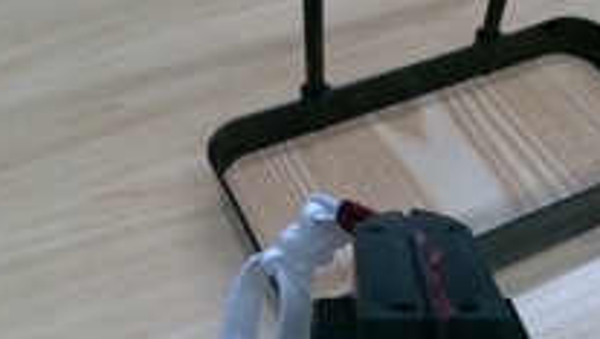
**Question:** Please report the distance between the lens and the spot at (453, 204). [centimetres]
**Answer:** Roughly 25.6 centimetres.

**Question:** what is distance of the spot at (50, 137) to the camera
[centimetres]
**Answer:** Maybe 30.9 centimetres.

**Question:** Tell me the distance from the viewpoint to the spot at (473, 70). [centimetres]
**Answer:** About 30.6 centimetres from the camera.

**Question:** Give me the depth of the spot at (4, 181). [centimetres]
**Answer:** 29.1 centimetres from the camera.

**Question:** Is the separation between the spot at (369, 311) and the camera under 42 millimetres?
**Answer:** nope

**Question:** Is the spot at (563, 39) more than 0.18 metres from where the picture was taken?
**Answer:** yep

